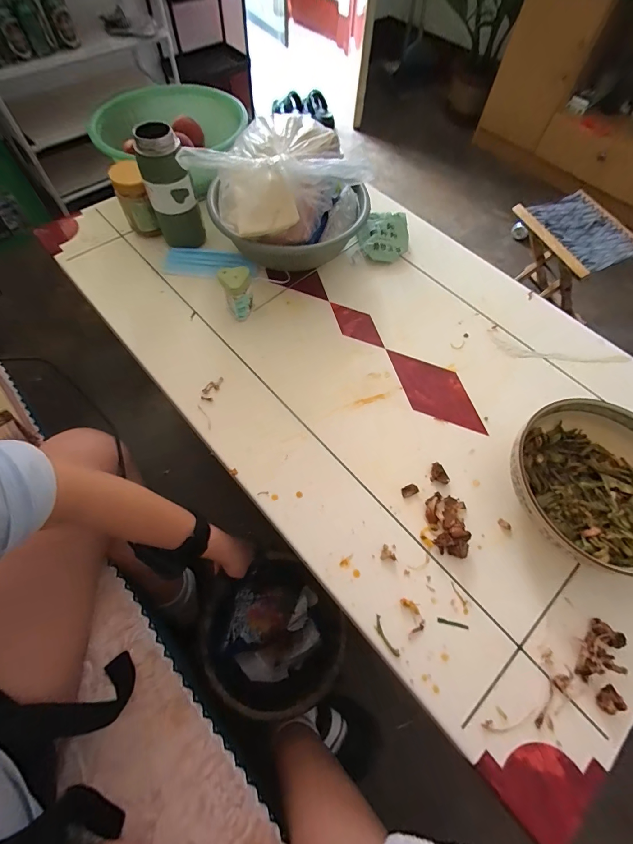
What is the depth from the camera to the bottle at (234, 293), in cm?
59.3
